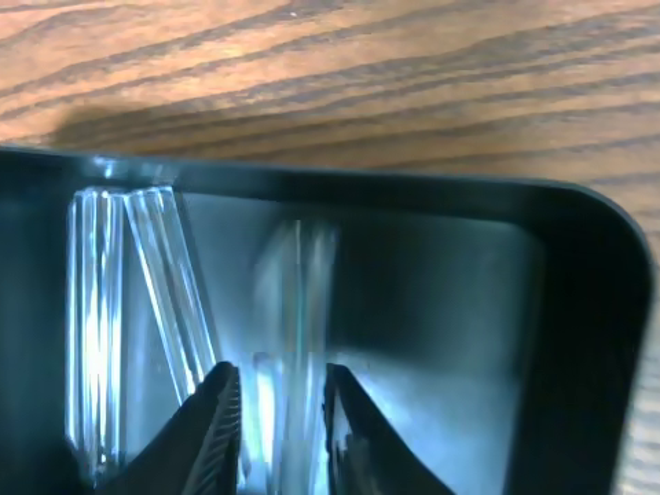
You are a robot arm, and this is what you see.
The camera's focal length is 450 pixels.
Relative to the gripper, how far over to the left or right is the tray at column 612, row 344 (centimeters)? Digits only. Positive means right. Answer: 8
